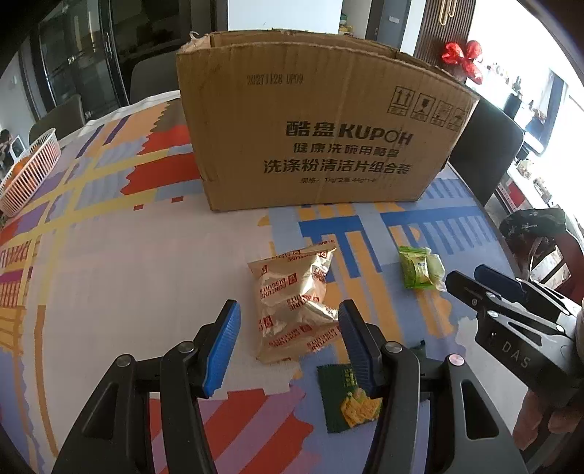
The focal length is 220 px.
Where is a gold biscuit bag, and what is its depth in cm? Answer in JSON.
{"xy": [295, 321], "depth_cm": 12.6}
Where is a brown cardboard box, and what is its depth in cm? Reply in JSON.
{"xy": [295, 117], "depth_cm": 12.9}
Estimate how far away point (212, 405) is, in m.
0.122
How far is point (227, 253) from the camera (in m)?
0.186
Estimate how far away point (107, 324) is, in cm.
14.1
